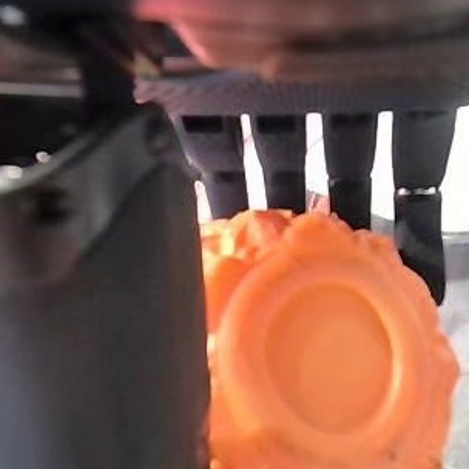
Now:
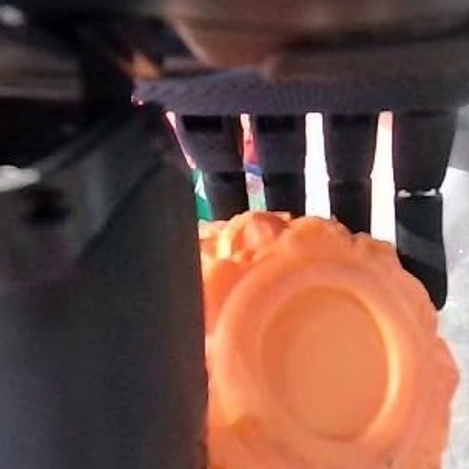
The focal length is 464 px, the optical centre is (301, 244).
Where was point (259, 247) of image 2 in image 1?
moved
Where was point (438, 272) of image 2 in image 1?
on the gripper
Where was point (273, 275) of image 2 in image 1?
moved
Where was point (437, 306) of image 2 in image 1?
on the gripper
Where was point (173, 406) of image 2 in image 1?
on the gripper
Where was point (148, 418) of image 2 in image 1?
on the gripper
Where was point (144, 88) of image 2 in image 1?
on the gripper
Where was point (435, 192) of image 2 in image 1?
on the gripper
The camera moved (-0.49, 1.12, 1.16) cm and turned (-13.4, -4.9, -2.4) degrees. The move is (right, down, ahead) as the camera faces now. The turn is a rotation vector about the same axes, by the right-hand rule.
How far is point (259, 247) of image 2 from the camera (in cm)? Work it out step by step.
Match in image 1: it moved, so can't triangulate
Depth by eye ≈ 11.5 cm
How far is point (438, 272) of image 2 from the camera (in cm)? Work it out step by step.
Match in image 1: it moves with the camera, so can't triangulate
Depth by eye ≈ 14.2 cm
